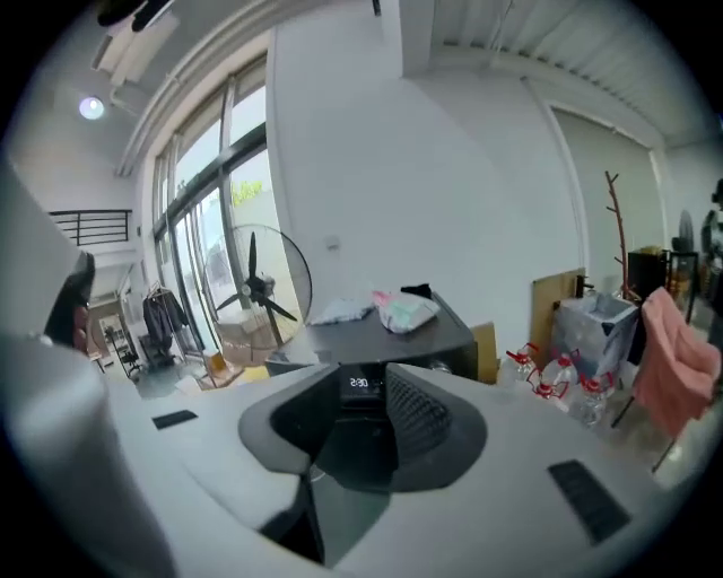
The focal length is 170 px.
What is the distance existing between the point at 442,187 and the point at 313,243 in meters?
1.12

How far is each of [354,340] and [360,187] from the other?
3.778ft

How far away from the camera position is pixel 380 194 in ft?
3.99

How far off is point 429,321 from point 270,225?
6.729 feet

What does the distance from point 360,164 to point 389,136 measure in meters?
0.33

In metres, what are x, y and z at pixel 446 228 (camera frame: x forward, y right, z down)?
(1.180, 0.639, -0.429)

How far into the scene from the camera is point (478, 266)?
3.905 ft

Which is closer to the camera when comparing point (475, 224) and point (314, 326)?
point (314, 326)

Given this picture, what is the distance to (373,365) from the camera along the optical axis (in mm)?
432

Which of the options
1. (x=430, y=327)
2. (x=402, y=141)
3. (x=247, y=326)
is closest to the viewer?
(x=430, y=327)

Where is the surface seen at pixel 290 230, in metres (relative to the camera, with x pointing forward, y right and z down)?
(1.413, -0.631, -0.484)

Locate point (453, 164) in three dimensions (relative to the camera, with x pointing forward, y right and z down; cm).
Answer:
(105.1, 69.7, -92.5)

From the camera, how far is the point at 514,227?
3.475ft

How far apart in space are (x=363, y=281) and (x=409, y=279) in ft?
1.23

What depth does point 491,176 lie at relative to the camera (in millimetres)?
1007

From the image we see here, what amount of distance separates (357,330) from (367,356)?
0.21 meters

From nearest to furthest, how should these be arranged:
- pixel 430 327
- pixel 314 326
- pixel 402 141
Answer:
1. pixel 430 327
2. pixel 314 326
3. pixel 402 141

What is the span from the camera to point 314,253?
1421mm

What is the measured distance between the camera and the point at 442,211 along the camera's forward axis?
115.8 centimetres

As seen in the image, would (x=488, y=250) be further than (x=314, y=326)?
Yes

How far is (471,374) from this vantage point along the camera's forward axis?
1.324ft

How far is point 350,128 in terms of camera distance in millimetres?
1116

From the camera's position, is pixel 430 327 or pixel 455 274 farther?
pixel 455 274
